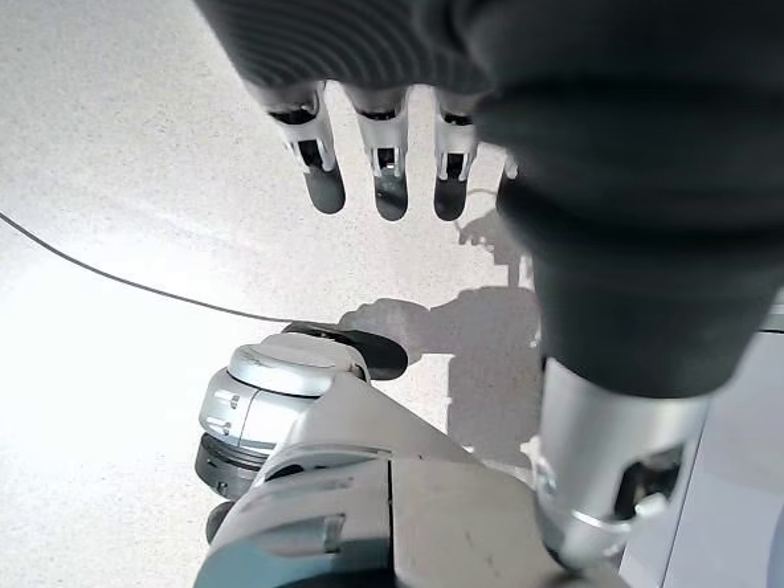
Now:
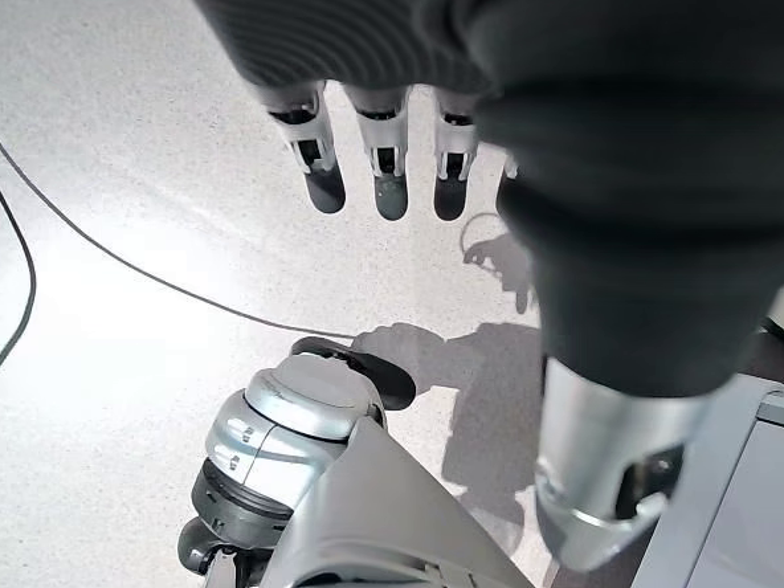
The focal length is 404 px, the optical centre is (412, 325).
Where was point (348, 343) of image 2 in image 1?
[335, 322]
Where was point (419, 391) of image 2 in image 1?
[411, 360]
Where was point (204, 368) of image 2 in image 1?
[198, 368]
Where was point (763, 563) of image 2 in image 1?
[754, 459]
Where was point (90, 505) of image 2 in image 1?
[112, 514]
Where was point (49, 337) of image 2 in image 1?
[42, 361]
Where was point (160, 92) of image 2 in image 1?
[105, 104]
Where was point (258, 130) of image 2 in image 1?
[209, 127]
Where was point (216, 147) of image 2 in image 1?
[170, 150]
